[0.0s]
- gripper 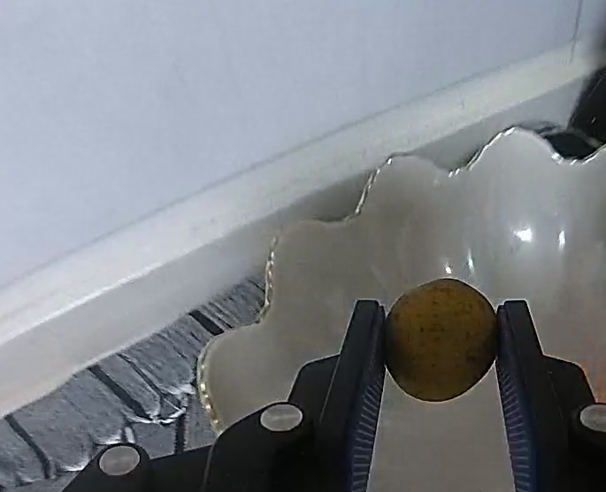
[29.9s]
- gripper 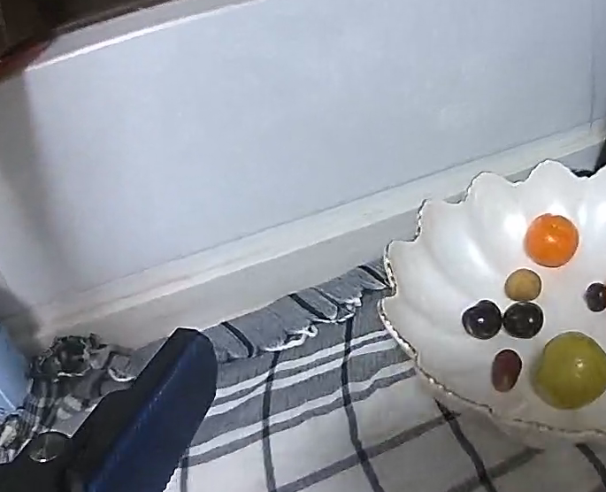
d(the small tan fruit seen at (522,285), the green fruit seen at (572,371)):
11 cm
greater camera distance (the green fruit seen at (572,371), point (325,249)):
point (325,249)
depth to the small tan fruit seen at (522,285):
39 cm
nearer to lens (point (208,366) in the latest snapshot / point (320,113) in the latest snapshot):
point (208,366) in the latest snapshot
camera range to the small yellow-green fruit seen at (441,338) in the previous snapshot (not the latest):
11 cm
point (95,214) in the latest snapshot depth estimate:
42 cm
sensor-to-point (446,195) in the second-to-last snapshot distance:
25 cm
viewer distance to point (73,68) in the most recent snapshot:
36 cm
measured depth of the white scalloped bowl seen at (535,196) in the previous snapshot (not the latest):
25 cm
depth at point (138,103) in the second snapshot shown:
38 cm
